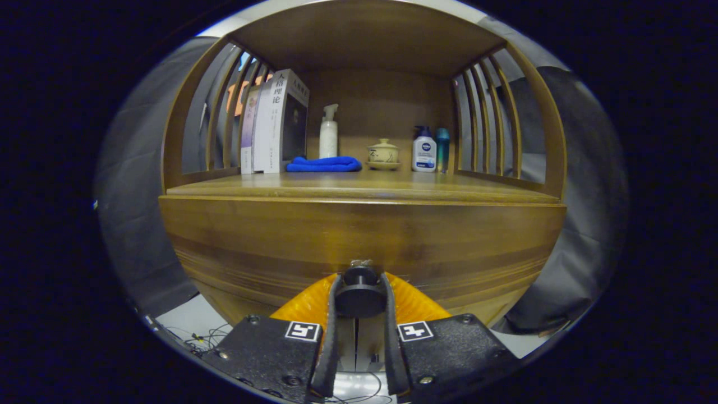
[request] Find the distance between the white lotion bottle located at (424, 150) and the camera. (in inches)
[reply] 16.6 inches.
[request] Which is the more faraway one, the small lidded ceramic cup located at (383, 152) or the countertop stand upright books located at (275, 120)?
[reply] I'd go with the small lidded ceramic cup.
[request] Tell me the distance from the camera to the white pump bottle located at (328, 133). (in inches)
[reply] Its depth is about 16.1 inches.
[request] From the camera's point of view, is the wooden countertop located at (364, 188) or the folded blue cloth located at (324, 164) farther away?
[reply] That would be the folded blue cloth.
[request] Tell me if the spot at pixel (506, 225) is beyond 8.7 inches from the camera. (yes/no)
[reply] No
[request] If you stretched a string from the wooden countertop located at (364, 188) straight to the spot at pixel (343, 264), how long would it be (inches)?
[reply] About 2.9 inches, straight-line.
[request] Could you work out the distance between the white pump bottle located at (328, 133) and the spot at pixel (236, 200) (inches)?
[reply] I'd say 13.4 inches.
